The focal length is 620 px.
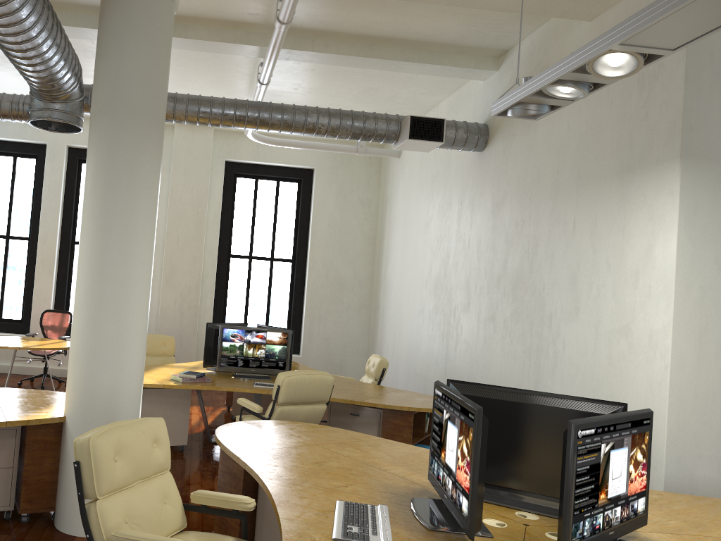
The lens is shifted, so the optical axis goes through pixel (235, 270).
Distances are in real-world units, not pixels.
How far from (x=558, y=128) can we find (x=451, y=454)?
400 centimetres

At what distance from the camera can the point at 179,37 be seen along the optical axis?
21.6 ft

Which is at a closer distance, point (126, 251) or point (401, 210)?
point (126, 251)

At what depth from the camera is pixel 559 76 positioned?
10.4 ft

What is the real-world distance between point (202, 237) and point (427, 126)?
4775 millimetres

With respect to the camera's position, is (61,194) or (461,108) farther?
(61,194)

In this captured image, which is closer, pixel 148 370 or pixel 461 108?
pixel 148 370

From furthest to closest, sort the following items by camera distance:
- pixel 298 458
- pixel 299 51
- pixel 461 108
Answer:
pixel 461 108
pixel 299 51
pixel 298 458

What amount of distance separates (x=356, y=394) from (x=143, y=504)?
148 inches

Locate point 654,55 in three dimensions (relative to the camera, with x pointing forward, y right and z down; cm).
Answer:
(291, 195, -100)

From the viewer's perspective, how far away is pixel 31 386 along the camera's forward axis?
943cm

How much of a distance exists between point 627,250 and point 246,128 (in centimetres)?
386

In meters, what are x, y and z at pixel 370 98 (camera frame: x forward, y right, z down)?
(8.50, 1.84, -2.34)

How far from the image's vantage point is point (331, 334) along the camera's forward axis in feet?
35.7

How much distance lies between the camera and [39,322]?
9.86 metres

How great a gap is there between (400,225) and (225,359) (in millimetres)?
4303

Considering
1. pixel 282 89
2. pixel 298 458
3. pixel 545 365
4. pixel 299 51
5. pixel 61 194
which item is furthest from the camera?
pixel 61 194

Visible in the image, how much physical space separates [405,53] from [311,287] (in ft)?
16.2

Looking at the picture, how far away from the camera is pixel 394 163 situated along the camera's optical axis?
1026 cm

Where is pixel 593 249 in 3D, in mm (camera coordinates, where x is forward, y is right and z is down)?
(4914, 2819, -169)

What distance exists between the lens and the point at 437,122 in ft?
21.7

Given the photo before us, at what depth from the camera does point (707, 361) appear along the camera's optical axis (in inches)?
160

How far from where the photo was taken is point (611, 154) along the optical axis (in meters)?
4.80
